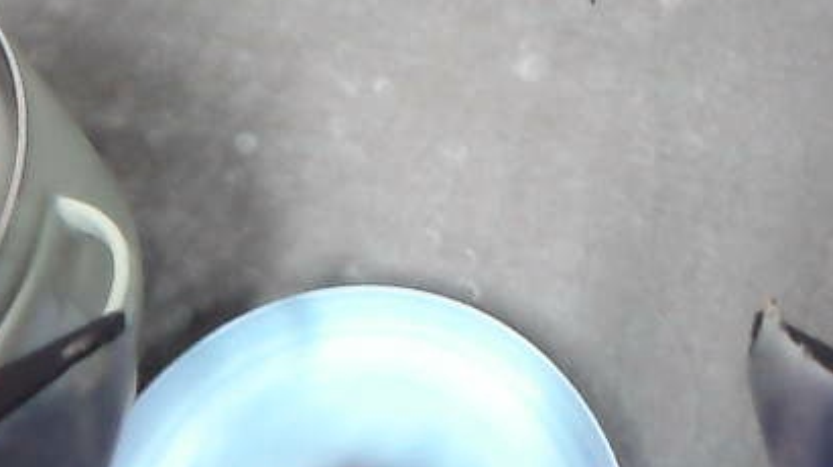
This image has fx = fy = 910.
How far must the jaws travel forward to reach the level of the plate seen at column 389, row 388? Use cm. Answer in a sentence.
Along the tool axis, the plate seen at column 389, row 388 sits beyond the tool tip by 19 centimetres.
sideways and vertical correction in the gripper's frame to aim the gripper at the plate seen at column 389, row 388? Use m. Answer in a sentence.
To center the plate seen at column 389, row 388 on the tool axis, the gripper moves 0.02 metres to the left and 0.15 metres down.
